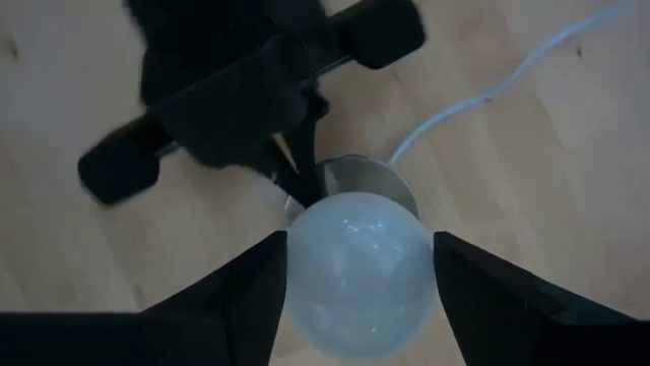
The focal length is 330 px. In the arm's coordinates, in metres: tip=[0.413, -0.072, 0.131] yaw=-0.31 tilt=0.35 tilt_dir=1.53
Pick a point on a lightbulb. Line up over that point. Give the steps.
Lightbulb: pixel (362, 293)
Going straight down, the gripper lands at: (360, 239)
Offset right in the picture ≈ 0.001 m
Offset up in the picture ≈ -0.016 m
Picture right, in the arm's axes = (cos(yaw), sin(yaw)) = (cos(-0.31), sin(-0.31)) = (0.952, -0.305)
Picture up, in the arm's axes = (-sin(yaw), cos(yaw)) = (0.305, 0.952)
Move = offset right × picture right + offset up × picture up = 0.001 × (0.952, -0.305) + (-0.016) × (0.305, 0.952) = (-0.004, -0.016) m
Target = tip + move = (0.413, -0.072) + (-0.004, -0.016) = (0.409, -0.088) m
Distance to move = √((-0.004)² + (-0.016)²) = 0.016 m
Lined up before the move (within 0.02 m)? 0.016 < 0.02, so yes
